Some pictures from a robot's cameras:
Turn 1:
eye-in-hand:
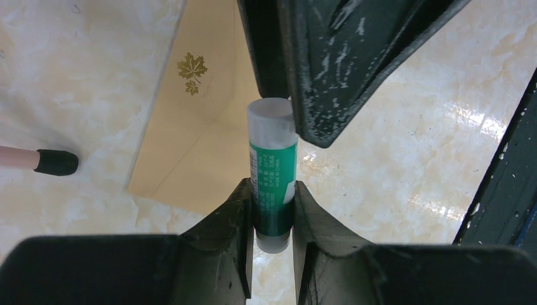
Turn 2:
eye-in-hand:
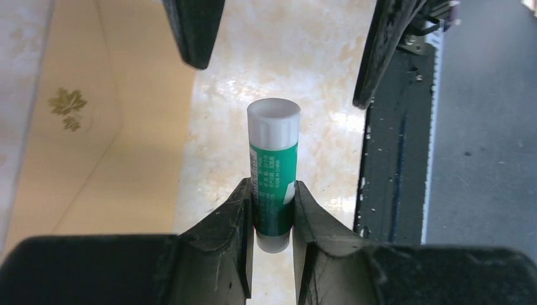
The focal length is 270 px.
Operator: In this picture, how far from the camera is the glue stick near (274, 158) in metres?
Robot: The glue stick near (274, 158) sits about 0.101 m away.
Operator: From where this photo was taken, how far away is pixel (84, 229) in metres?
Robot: The camera is 0.212 m from pixel (84, 229).
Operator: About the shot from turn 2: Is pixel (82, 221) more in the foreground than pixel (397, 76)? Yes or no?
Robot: yes
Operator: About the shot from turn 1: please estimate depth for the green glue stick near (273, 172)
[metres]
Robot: About 0.105 m.
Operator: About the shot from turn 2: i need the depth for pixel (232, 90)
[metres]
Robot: It's 0.270 m away.
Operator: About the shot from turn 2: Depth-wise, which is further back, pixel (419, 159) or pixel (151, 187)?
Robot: The more distant is pixel (419, 159).
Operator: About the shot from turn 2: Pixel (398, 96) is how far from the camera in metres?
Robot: That's 0.369 m.
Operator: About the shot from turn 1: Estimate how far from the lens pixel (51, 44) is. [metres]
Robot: It's about 0.211 m away.
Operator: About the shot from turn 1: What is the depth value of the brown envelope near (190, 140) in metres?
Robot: It's about 0.233 m away.
